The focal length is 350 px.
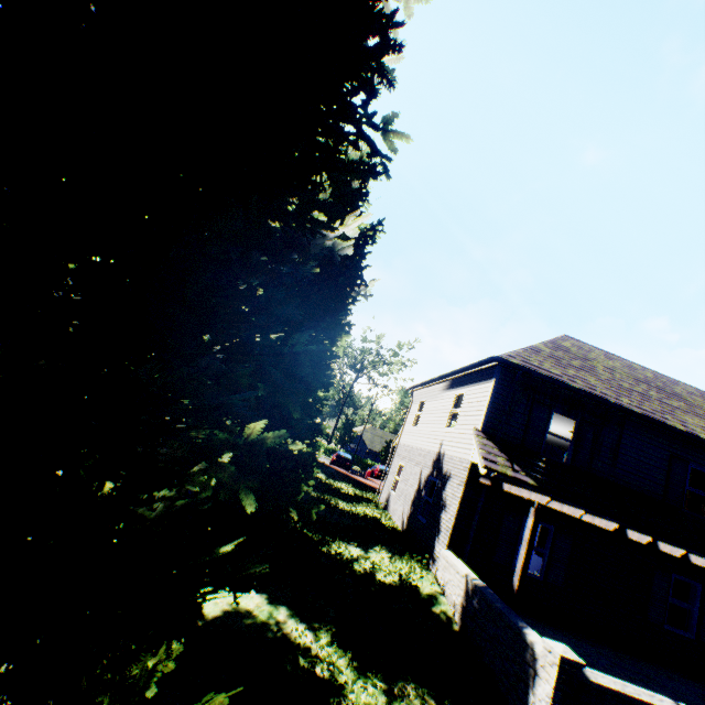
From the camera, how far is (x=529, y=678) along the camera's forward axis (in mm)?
5914

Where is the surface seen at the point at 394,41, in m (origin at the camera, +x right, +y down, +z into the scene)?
(0.26, -1.90, 2.16)

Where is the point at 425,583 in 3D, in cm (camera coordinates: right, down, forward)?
(206, 649, 991)

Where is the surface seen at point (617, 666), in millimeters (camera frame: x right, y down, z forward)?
(6623, 7862, 8812)

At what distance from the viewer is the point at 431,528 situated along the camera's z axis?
39.1 ft

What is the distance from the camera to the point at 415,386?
20.0 meters

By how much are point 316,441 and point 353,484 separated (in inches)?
283

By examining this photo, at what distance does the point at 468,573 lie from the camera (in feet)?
28.9

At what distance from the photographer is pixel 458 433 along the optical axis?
41.8 feet

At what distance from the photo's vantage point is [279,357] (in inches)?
85.4

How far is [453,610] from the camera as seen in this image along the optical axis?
8758 millimetres

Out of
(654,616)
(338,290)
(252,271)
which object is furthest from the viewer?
(654,616)

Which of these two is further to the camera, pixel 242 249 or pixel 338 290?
pixel 338 290

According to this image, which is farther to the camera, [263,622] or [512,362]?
[512,362]

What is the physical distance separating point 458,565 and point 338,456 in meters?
24.1

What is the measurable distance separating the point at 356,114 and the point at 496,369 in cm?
1064

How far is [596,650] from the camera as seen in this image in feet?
30.9

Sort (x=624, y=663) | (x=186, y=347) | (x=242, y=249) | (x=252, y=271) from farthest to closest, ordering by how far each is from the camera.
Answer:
(x=624, y=663), (x=252, y=271), (x=242, y=249), (x=186, y=347)

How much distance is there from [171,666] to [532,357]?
12925mm

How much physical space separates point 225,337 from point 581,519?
909 cm

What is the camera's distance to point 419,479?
14859mm

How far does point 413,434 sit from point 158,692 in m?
14.5

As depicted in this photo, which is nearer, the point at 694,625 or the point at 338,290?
the point at 338,290
